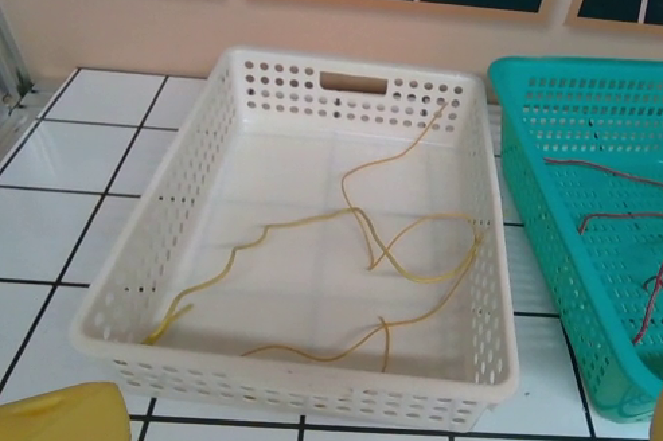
Find a white perforated plastic basket. Give the pixel, then the depth in inches.
Answer:
(131,281), 13.9 inches
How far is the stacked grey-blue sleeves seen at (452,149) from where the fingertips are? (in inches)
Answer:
Can't see any stacked grey-blue sleeves.
